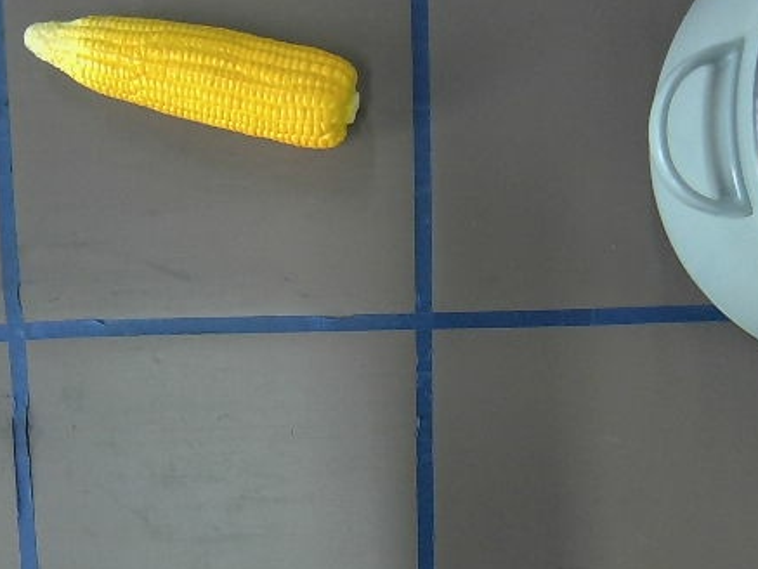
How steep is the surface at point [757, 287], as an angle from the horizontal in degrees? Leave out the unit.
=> 85
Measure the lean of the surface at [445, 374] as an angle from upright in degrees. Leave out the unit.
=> 90
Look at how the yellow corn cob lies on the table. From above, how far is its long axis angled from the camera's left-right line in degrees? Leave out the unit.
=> 12
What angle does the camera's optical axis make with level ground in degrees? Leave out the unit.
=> 88
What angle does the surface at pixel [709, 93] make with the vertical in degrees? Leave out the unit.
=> 22
